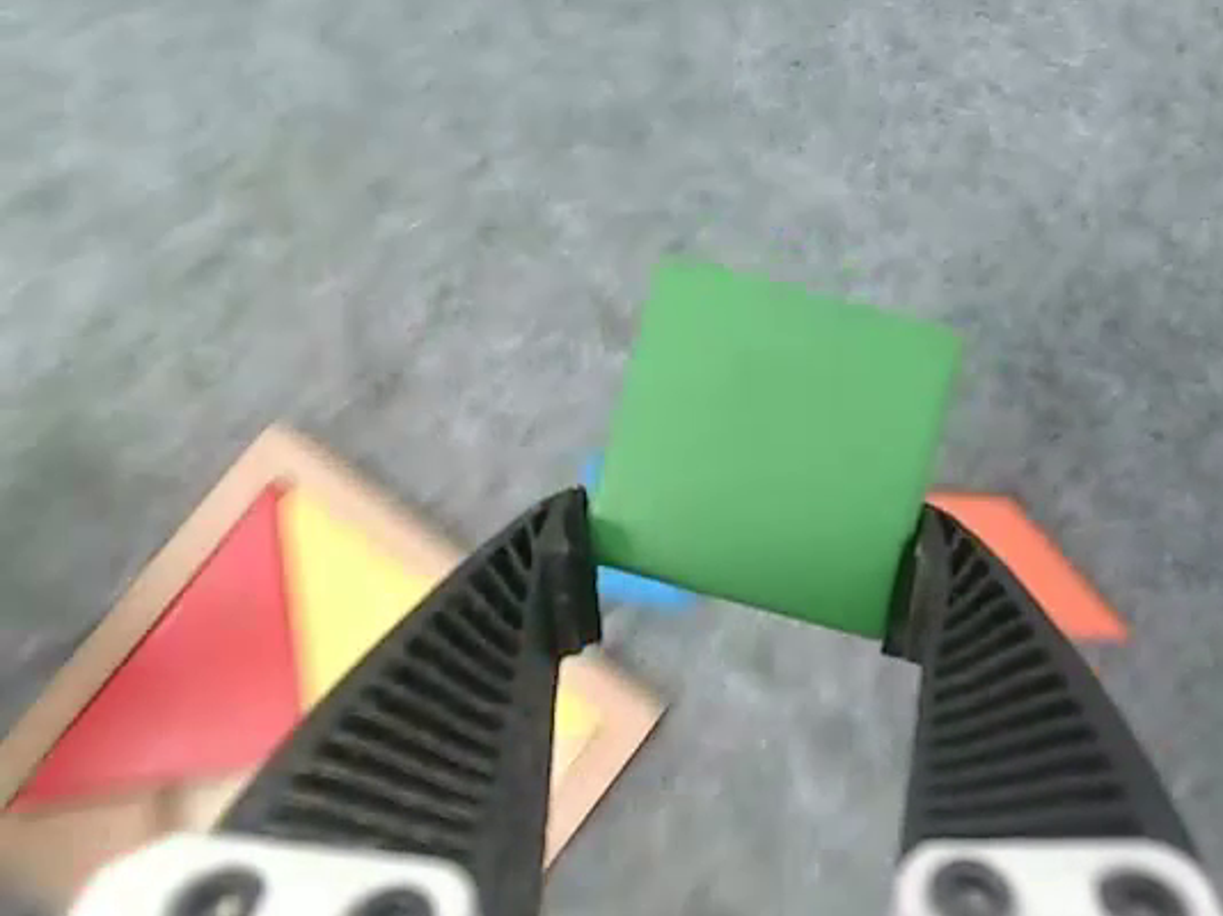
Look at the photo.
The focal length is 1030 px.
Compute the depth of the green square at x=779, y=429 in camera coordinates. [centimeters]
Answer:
12
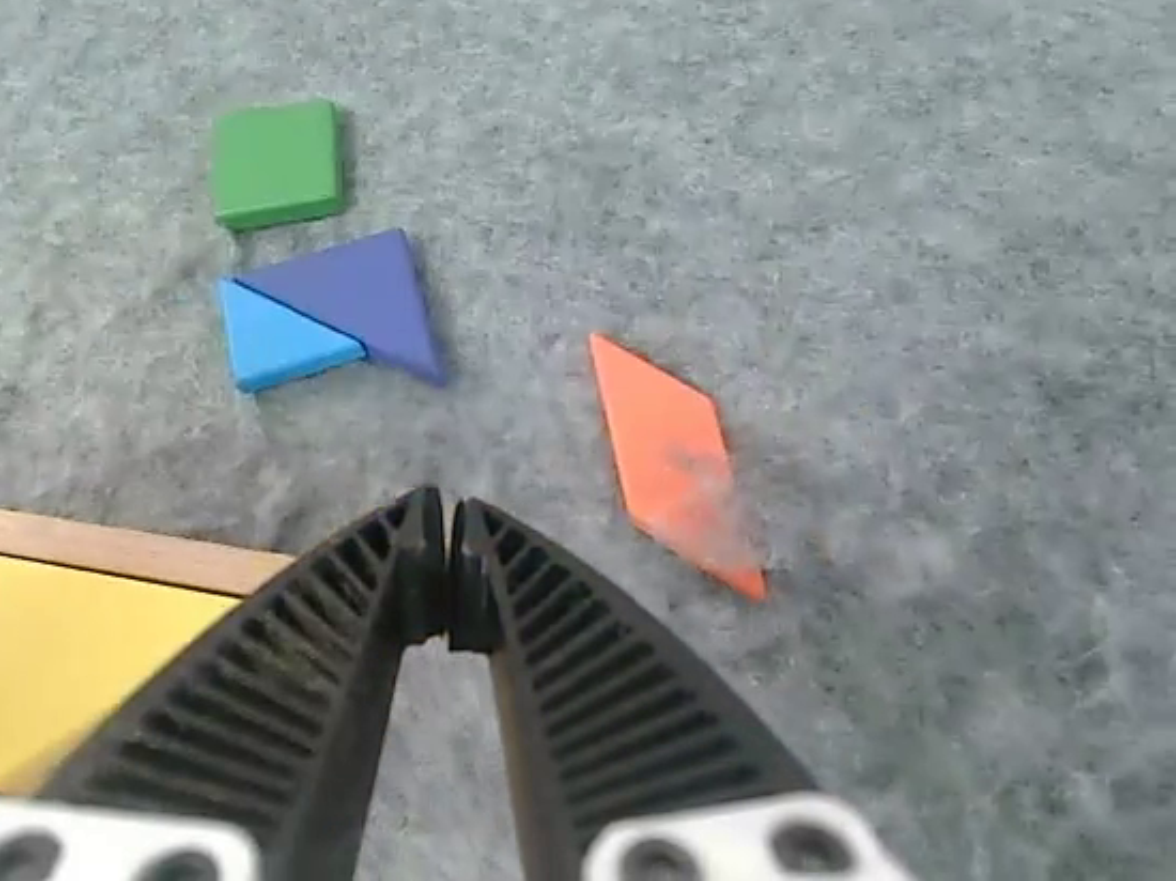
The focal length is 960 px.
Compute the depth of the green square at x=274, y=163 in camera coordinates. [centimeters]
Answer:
28
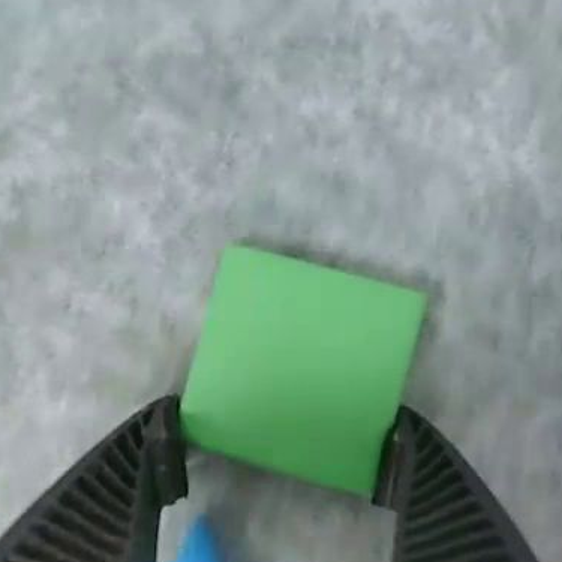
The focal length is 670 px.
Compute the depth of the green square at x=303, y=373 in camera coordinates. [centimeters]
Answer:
11
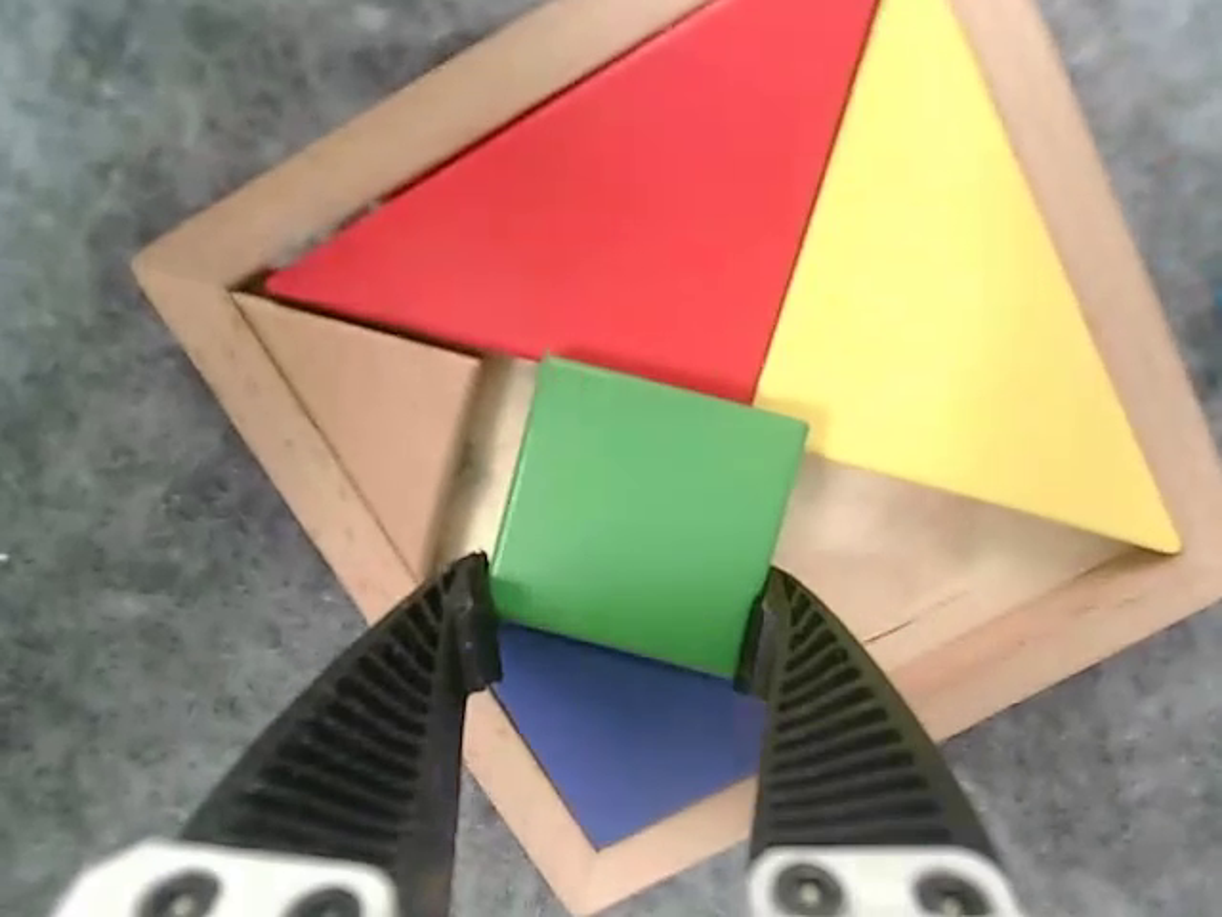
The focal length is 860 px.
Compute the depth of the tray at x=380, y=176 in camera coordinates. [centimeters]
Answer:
12
